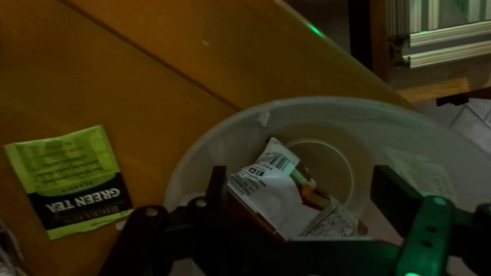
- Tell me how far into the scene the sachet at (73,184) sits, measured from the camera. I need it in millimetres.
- 208 mm.
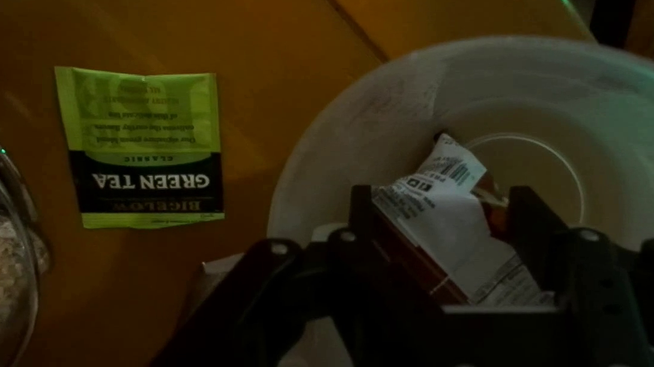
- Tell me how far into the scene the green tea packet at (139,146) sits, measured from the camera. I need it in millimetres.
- 203 mm.
